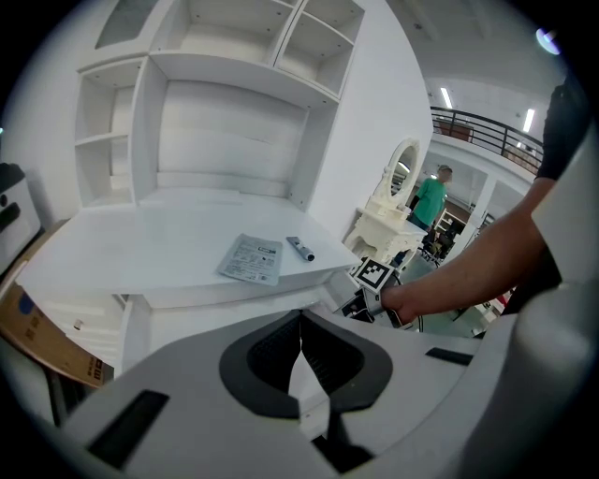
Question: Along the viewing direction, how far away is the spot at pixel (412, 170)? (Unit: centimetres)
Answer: around 129.3 centimetres

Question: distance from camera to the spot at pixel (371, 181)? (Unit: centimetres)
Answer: around 111.8 centimetres

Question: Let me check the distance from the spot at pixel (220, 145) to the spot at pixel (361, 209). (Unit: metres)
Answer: around 1.164 metres

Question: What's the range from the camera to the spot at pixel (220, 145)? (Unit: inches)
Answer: around 21.0 inches

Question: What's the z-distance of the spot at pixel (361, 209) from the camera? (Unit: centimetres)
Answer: around 121.0 centimetres

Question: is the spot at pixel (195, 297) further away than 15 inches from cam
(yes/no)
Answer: no

